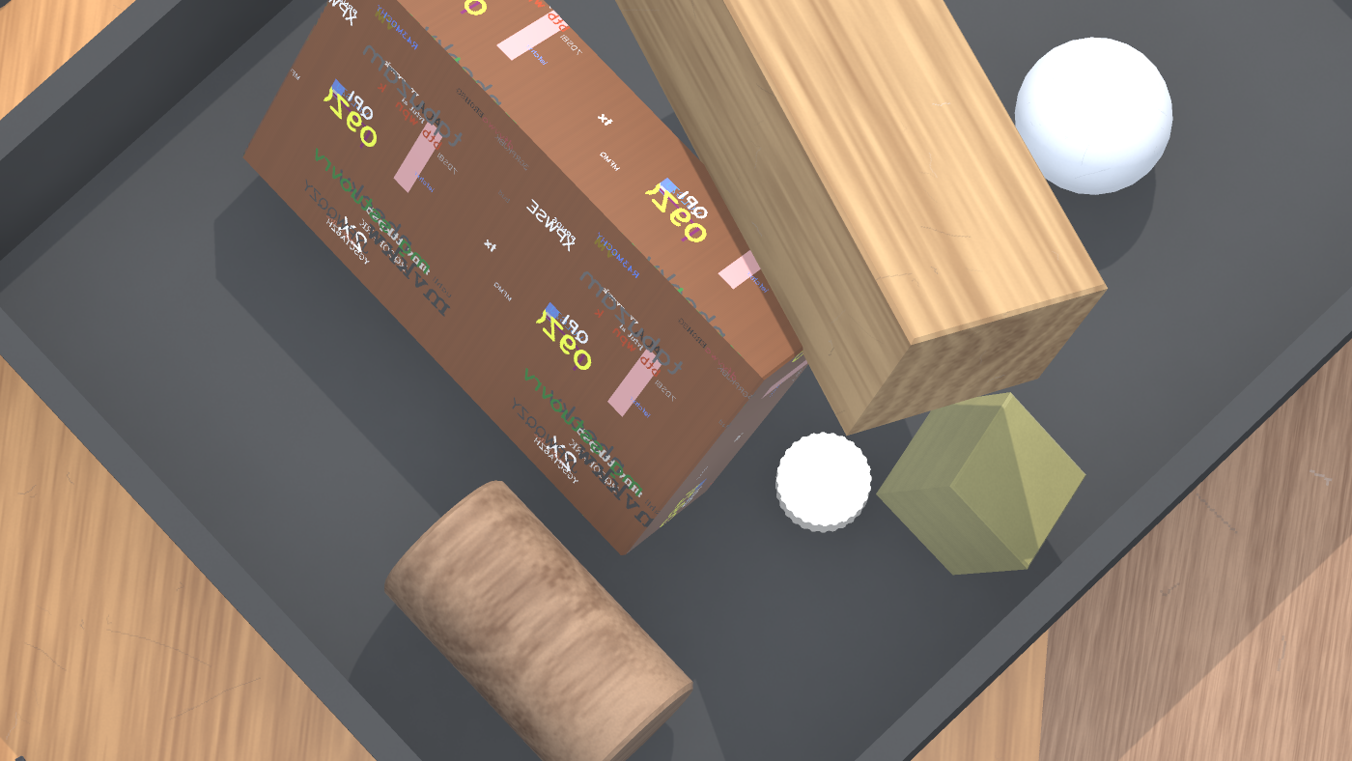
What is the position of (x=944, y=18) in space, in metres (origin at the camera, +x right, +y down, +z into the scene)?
(0.073, -0.099, 0.992)

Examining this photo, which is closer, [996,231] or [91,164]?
[996,231]

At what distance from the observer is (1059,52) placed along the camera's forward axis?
1053mm

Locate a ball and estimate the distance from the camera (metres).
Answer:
(1094, 115), 1.039 metres

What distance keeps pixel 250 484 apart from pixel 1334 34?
13.77 inches

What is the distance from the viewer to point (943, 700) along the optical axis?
3.215ft

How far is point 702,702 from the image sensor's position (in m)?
1.052

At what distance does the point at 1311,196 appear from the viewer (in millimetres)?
1081

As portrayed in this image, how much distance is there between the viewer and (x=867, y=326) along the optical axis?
0.949 metres

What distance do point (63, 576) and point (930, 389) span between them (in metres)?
0.269

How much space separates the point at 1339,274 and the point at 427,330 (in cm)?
27.0

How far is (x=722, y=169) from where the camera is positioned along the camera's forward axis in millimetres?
994

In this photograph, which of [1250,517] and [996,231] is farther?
[1250,517]

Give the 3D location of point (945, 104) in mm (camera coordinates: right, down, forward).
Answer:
(72, -74, 976)

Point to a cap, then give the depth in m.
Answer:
(823,482), 1.052 m

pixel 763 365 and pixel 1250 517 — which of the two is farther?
pixel 1250 517

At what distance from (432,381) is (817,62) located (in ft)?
0.561

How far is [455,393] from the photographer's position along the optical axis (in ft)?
3.508

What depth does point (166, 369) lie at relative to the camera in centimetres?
107.1
